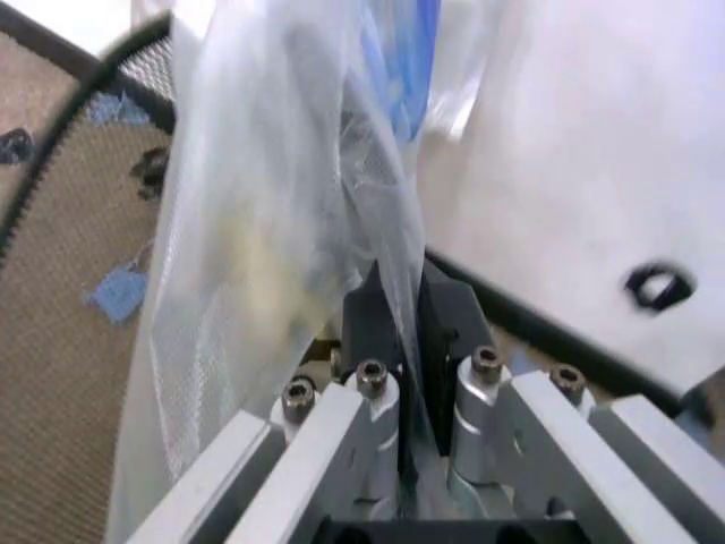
Between the point at (24, 45) and the point at (700, 252), the object deeper in the scene is the point at (24, 45).
In the real scene, the point at (555, 348) and the point at (24, 45) are separated by 977 millimeters, point to point.
The point at (640, 78) sits 312 millimeters from the camera.
The camera sees the point at (570, 266) at a depth of 434 millimeters.
The distance from the camera to the point at (555, 348) is 501 millimeters.
The distance between the lens and the point at (54, 496) is 351 millimeters.
